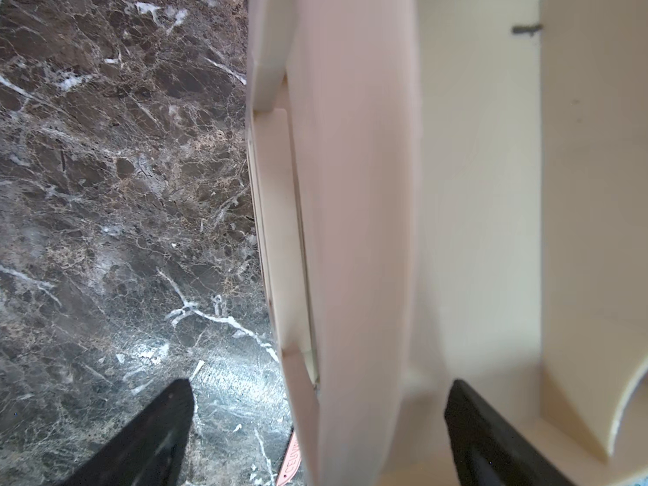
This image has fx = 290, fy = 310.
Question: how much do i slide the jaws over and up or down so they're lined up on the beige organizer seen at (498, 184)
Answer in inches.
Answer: 2.4 inches right, then 2.2 inches up

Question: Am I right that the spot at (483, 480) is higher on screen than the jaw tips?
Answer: no

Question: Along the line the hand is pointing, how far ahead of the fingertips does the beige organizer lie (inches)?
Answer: 1.2 inches

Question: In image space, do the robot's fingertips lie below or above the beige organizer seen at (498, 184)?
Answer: below

